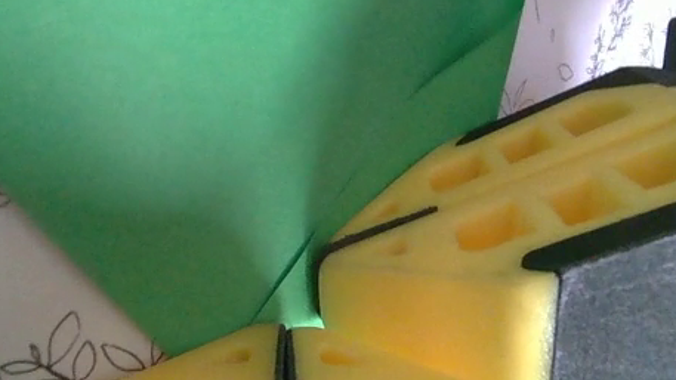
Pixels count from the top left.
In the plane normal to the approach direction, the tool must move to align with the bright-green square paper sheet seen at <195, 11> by 0.012 m left and 0.055 m up.
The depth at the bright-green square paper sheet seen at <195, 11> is 0.074 m.
